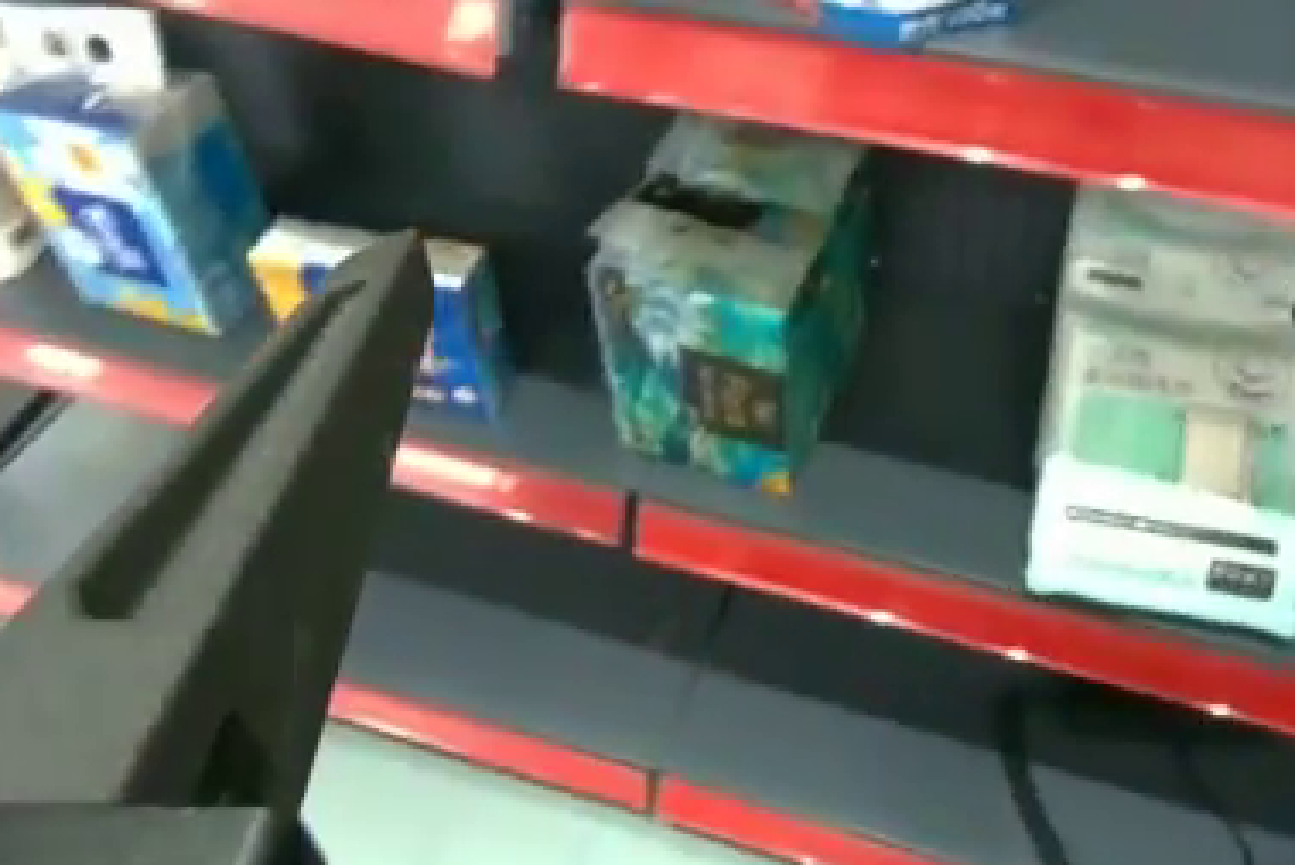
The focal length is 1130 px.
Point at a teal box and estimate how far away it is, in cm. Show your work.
Position in the image: (124, 162)
Edge pixels: (87, 79), (198, 329)
Span in pixels = sqrt((198 - 87)**2 + (329 - 79)**2) = 274 px
Physical span ~ 18.8 cm
Depth = focal length * physical span / span in pixels = 1130 * 18.8 / 274 = 77.5 cm
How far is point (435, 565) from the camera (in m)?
1.09
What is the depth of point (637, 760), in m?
0.97
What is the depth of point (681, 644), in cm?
105.7
